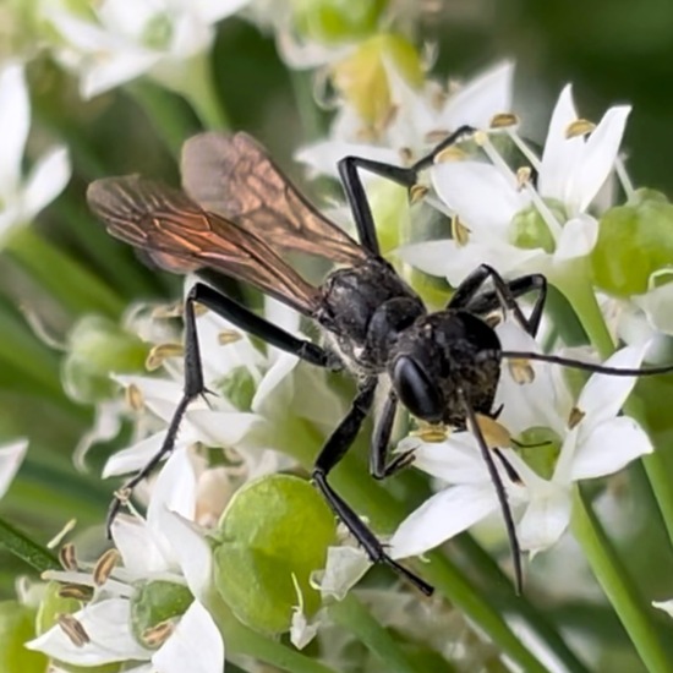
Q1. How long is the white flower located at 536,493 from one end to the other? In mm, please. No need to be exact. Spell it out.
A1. twelve millimetres

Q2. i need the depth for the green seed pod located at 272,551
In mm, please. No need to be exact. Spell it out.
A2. ninety-one millimetres

